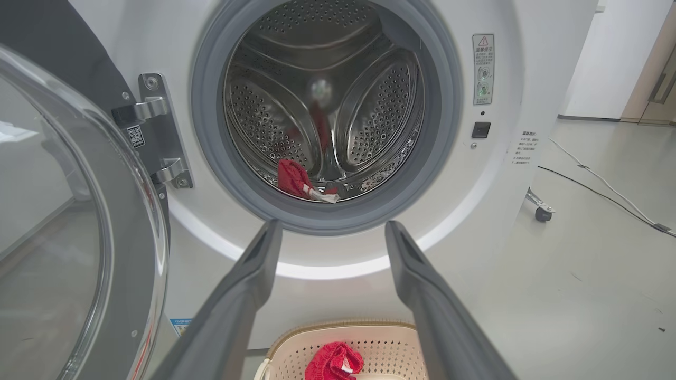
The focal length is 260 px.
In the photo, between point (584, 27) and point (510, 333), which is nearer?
point (584, 27)

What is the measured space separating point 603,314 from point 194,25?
3.157ft

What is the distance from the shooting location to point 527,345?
1.692 feet

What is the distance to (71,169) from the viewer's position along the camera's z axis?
16.9 cm

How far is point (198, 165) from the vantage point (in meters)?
0.31

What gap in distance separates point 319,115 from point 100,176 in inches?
19.34

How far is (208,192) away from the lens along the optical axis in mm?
330

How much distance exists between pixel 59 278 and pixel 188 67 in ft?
0.70

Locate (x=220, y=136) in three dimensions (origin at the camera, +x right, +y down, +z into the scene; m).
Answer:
(-0.136, -0.058, 0.300)

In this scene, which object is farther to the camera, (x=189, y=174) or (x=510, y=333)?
(x=510, y=333)

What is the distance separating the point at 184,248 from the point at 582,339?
0.80 meters

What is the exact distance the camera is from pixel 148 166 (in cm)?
24.5

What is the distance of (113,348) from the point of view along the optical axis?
0.672ft

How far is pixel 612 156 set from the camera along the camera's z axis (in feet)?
4.96

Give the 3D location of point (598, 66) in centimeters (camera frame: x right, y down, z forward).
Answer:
(217.5, -101.1, 203.7)

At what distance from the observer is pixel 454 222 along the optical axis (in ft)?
1.21

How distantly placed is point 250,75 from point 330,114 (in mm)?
197

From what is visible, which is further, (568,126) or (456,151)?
(568,126)

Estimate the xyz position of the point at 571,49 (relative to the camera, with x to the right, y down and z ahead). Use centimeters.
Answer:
(24.8, -14.7, 26.2)

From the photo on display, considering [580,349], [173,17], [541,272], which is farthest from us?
[541,272]

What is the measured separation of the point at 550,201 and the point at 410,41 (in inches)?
44.27

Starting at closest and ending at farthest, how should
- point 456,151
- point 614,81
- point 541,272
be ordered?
point 456,151 → point 541,272 → point 614,81

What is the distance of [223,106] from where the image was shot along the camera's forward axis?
29.8 cm
